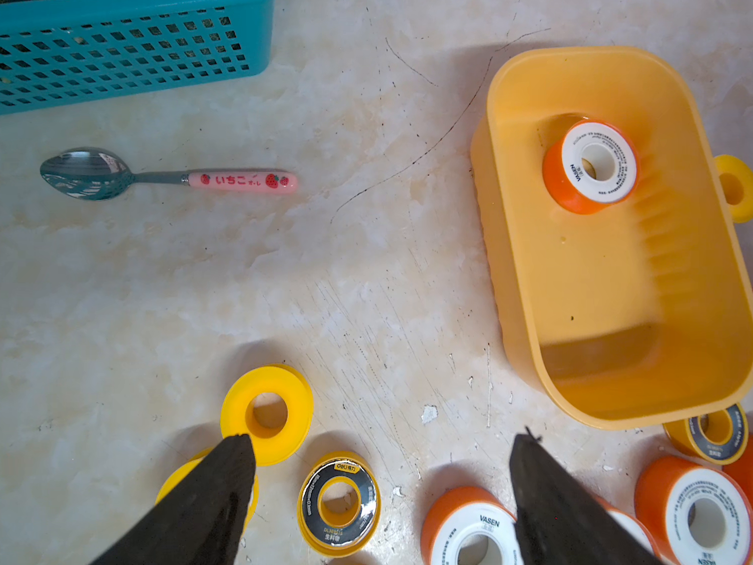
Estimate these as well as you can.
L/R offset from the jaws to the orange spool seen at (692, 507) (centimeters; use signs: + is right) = 22.8
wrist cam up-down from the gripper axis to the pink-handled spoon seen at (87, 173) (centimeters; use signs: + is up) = 3.7
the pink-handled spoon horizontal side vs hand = left
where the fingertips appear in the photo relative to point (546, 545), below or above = above
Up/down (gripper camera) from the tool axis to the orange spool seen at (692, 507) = down
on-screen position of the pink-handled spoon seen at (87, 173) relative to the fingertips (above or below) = above
